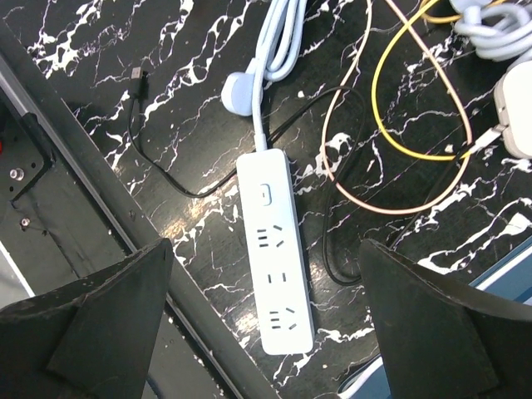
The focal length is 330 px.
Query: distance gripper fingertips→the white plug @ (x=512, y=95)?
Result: Around 0.204 metres
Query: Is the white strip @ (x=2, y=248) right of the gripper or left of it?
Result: Left
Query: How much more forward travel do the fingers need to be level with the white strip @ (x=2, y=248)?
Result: Around 0.120 metres
